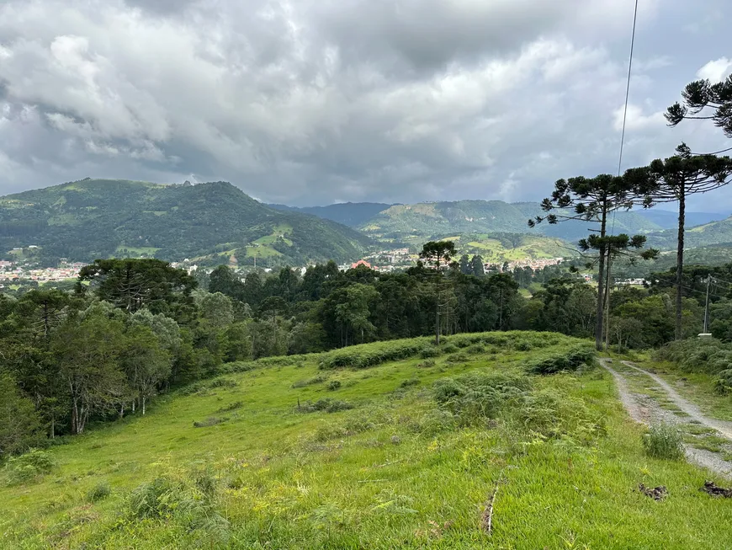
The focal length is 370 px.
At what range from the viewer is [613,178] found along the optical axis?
28172mm

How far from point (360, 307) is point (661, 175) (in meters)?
43.6

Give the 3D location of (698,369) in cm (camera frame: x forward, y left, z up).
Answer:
(1955, -1754, -497)

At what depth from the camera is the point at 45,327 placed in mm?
31000

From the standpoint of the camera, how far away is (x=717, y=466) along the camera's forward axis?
7.42m

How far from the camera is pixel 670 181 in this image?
2612 cm

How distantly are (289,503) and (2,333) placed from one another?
34199 millimetres

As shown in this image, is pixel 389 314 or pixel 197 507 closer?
pixel 197 507

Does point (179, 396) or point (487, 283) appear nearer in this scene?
point (179, 396)

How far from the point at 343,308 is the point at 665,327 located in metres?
44.8

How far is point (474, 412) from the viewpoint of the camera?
10.0 metres

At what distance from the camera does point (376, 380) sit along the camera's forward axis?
103 ft

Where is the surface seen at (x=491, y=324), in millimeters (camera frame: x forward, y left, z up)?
(69125, -23450, -9254)

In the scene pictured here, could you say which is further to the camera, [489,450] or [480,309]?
[480,309]

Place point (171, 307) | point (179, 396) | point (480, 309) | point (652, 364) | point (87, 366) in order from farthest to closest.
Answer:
1. point (480, 309)
2. point (171, 307)
3. point (179, 396)
4. point (87, 366)
5. point (652, 364)

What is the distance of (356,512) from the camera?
5.06 meters

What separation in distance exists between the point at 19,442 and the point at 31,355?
7.68 meters

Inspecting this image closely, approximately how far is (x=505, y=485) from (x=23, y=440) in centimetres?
3143

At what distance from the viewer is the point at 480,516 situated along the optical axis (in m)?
4.55

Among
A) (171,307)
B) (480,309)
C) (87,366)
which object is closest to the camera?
(87,366)

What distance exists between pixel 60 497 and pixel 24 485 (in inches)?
291

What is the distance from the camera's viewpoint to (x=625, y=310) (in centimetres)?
4481

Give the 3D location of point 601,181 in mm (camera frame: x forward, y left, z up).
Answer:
(29281, -18571, 7375)
